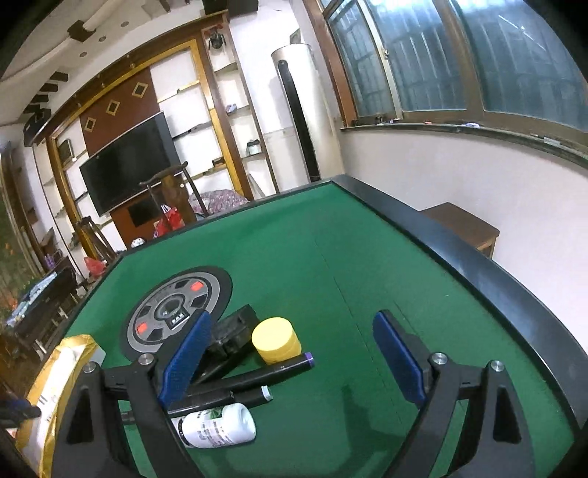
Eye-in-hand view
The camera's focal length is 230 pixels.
What's the range from the camera to the white bottle, in metres? It may not be in the frame, in which case answer "not visible".
0.115
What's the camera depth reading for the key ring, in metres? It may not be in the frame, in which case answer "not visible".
not visible
What's the camera depth reading for the surface at (x=210, y=107), in metres?
1.730
